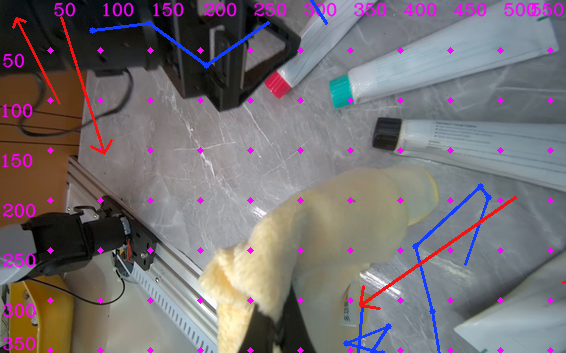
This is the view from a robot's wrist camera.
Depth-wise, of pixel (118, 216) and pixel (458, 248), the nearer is pixel (458, 248).
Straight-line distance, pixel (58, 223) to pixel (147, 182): 14.1 centimeters.
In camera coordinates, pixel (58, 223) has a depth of 33.1 centimeters.
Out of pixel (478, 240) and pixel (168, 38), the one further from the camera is pixel (478, 240).
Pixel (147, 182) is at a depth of 38.6 centimeters.
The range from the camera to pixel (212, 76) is 14.5 centimeters.
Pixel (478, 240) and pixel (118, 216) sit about 56.0 centimeters from each other.
